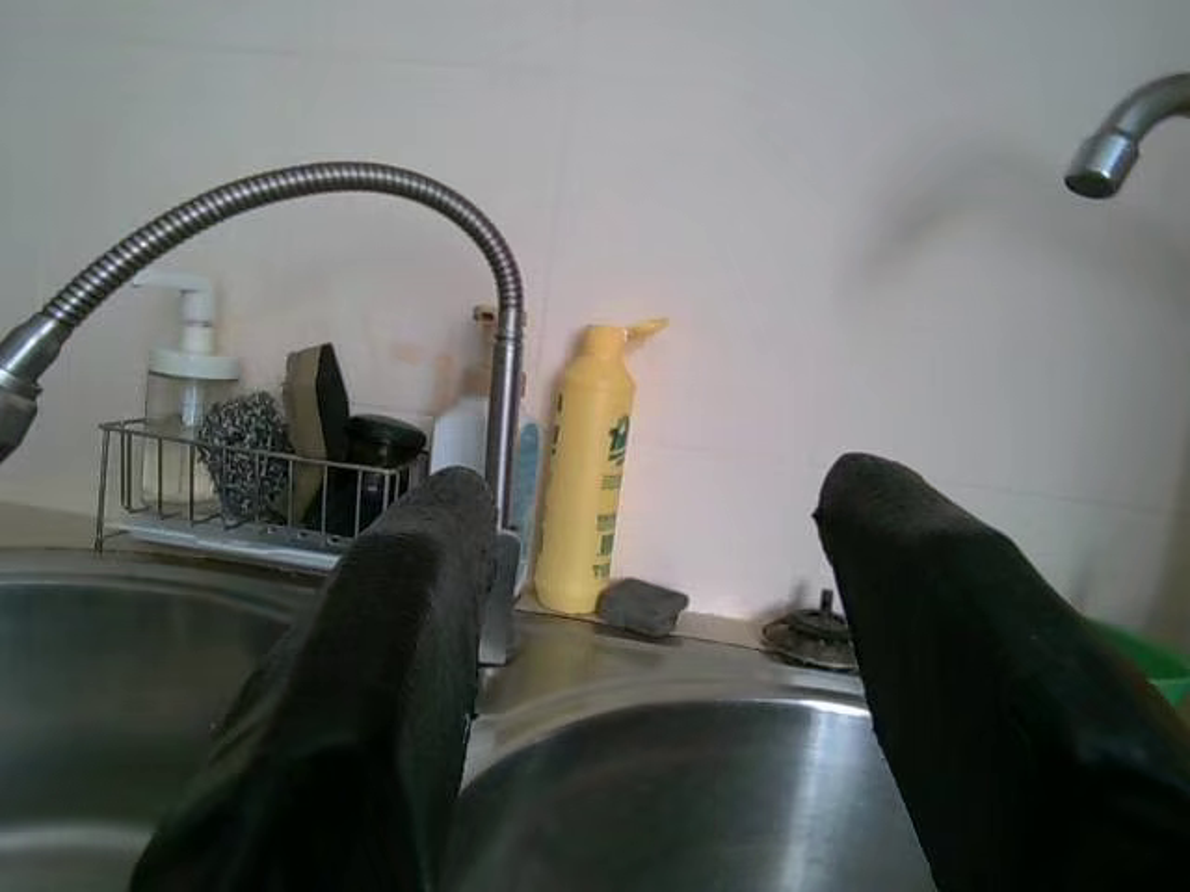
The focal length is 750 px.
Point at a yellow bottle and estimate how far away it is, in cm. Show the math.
Pixel: (597, 467)
Endpoints: (551, 612), (616, 326)
Apparent size = sqrt((616 - 551)**2 + (612 - 326)**2) = 293 px
Physical size ~ 19.6 cm
Depth = focal length * physical size / apparent size = 750 * 19.6 / 293 = 50.2 cm
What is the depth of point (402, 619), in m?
0.06
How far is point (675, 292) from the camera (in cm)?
51.7
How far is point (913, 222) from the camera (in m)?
0.50
